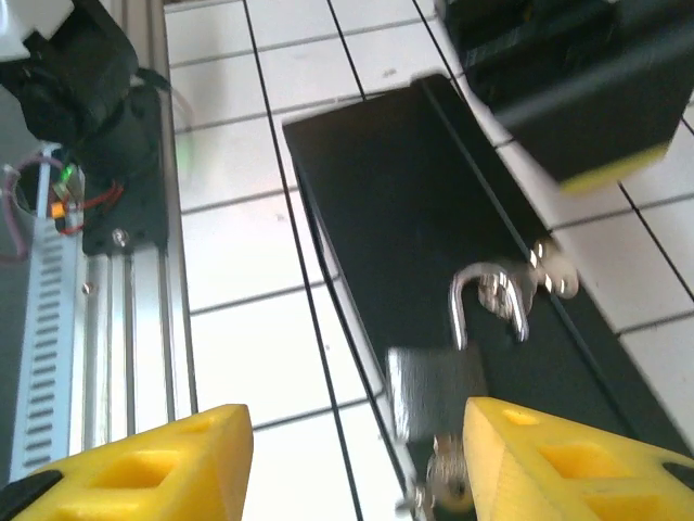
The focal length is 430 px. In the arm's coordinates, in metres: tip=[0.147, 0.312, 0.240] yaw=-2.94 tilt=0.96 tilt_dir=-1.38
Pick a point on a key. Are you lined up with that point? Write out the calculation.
Key: pixel (444, 482)
Where the gripper would land if it went straight down: (352, 474)
Gap right in the picture: about 0.027 m
Gap up in the picture: about -0.011 m
Picture right, in the arm's axes = (cos(yaw), sin(yaw)) = (cos(-2.94), sin(-2.94)) = (-0.980, -0.200)
Picture up, in the arm's axes = (-sin(yaw), cos(yaw)) = (0.200, -0.980)
Move = gap right * picture right + gap up * picture up = 0.027 * (-0.980, -0.200) + (-0.011) * (0.200, -0.980) = (-0.029, 0.005) m
Goal = tip + move = (0.147, 0.312) + (-0.029, 0.005) = (0.118, 0.317) m
Length of the move = sqrt((-0.029)^2 + 0.005^2) = 0.029 m
Lined up (within 0.02 m)? 0.029 >= 0.02, so no
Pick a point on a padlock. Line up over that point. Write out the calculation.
Padlock: pixel (434, 384)
Where the gripper would land if it went straight down: (352, 474)
Gap right in the picture: about 0.026 m
Gap up in the picture: about 0.017 m
Picture right, in the arm's axes = (cos(yaw), sin(yaw)) = (cos(-2.94), sin(-2.94)) = (-0.980, -0.200)
Picture up, in the arm's axes = (-sin(yaw), cos(yaw)) = (0.200, -0.980)
Move = gap right * picture right + gap up * picture up = 0.026 * (-0.980, -0.200) + 0.017 * (0.200, -0.980) = (-0.022, -0.022) m
Goal = tip + move = (0.147, 0.312) + (-0.022, -0.022) = (0.125, 0.290) m
Length of the move = sqrt((-0.022)^2 + (-0.022)^2) = 0.031 m
Lined up to begin with (within 0.02 m)? 0.031 >= 0.02, so no
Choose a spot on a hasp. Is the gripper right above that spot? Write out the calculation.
Hasp: pixel (548, 277)
Where the gripper would land if it went straight down: (352, 474)
Gap right in the picture: about 0.074 m
Gap up in the picture: about 0.057 m
Picture right, in the arm's axes = (cos(yaw), sin(yaw)) = (cos(-2.94), sin(-2.94)) = (-0.980, -0.200)
Picture up, in the arm's axes = (-sin(yaw), cos(yaw)) = (0.200, -0.980)
Move = gap right * picture right + gap up * picture up = 0.074 * (-0.980, -0.200) + 0.057 * (0.200, -0.980) = (-0.061, -0.071) m
Goal = tip + move = (0.147, 0.312) + (-0.061, -0.071) = (0.086, 0.241) m
Length of the move = sqrt((-0.061)^2 + (-0.071)^2) = 0.094 m
Lined up (within 0.02 m)? 0.094 >= 0.02, so no
